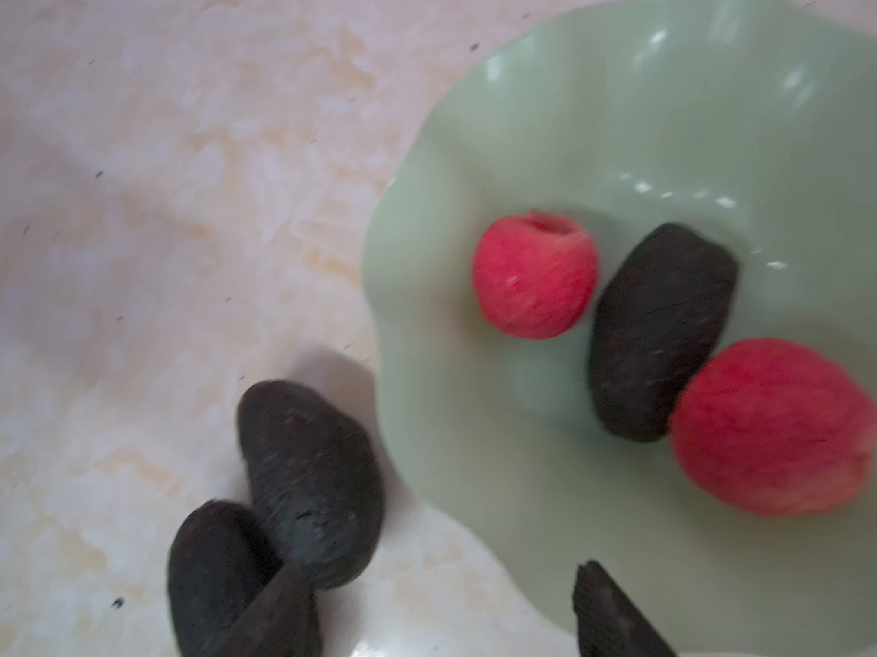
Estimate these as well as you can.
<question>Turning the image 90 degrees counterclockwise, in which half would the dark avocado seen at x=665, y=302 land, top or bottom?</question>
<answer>top</answer>
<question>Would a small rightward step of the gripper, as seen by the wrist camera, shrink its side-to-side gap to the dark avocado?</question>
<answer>yes</answer>
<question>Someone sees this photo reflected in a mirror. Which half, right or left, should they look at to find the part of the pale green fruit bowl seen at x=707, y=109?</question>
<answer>left</answer>
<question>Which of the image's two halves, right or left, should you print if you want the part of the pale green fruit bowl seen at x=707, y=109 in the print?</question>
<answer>right</answer>
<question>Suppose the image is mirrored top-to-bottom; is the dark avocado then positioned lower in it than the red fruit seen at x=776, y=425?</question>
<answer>yes</answer>
